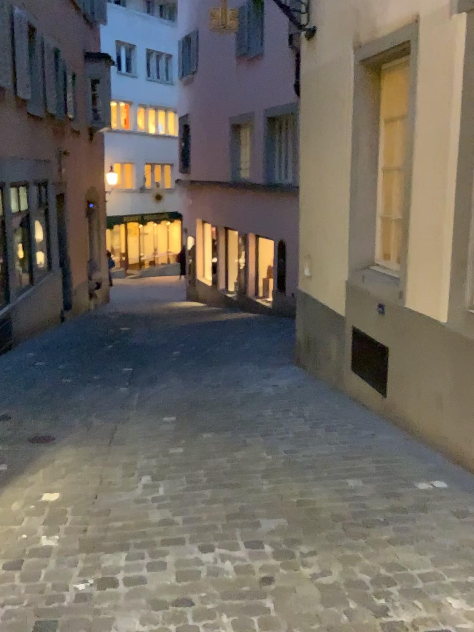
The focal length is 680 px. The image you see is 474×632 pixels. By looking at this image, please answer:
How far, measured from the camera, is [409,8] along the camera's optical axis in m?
4.53

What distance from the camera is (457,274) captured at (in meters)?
4.09

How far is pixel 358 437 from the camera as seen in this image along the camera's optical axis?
4.68m

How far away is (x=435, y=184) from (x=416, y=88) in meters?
0.71

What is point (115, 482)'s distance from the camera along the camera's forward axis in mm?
3867

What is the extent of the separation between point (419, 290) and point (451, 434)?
983mm

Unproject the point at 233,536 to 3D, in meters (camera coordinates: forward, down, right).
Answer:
(3.13, 1.00, -0.02)

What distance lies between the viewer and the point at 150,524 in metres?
3.28

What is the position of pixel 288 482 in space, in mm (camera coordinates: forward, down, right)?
(3839, 930, 286)

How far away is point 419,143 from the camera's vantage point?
14.6 feet

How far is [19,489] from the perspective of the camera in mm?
3735

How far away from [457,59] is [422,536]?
263cm

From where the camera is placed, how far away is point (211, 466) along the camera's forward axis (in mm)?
4155

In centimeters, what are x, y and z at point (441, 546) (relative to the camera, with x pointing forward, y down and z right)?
(295, 99, 88)

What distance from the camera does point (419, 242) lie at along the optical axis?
4.53 metres
